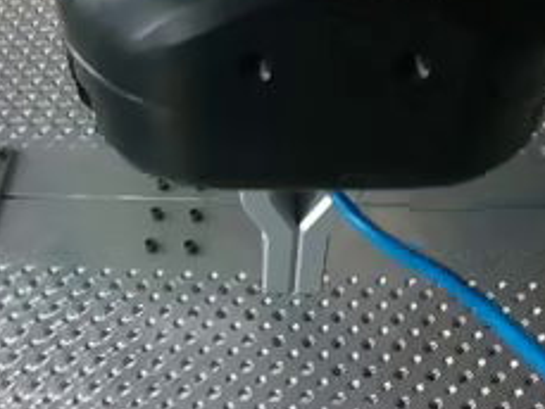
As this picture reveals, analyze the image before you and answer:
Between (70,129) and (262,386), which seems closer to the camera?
(262,386)

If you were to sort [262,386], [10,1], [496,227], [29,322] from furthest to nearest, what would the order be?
[10,1]
[496,227]
[29,322]
[262,386]

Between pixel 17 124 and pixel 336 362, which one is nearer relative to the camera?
pixel 336 362

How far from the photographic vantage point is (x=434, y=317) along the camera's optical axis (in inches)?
19.24

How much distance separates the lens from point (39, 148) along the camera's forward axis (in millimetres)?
600

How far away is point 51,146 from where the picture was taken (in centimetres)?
60.1

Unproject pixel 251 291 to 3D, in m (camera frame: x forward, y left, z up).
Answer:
(0.510, 0.015, -0.062)

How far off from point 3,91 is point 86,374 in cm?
29.7

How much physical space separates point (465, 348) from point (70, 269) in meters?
0.283

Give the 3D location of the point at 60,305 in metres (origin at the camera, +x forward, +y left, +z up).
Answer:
(0.507, 0.151, -0.072)

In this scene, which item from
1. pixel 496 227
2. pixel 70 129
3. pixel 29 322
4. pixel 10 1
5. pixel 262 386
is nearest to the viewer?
pixel 262 386

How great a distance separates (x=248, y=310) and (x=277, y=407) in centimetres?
7.4

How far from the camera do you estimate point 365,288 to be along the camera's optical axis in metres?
0.505

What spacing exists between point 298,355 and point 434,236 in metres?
0.137

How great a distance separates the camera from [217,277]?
0.515 m

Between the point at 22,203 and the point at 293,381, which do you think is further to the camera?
the point at 22,203

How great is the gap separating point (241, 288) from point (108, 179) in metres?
0.152

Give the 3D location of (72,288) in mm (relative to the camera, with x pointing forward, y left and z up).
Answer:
(514, 145, -61)

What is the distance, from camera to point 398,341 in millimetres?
480

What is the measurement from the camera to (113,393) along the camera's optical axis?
0.463 m

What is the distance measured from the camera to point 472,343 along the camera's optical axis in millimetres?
476

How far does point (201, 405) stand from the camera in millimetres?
457

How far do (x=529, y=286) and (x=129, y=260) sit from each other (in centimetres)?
28.3
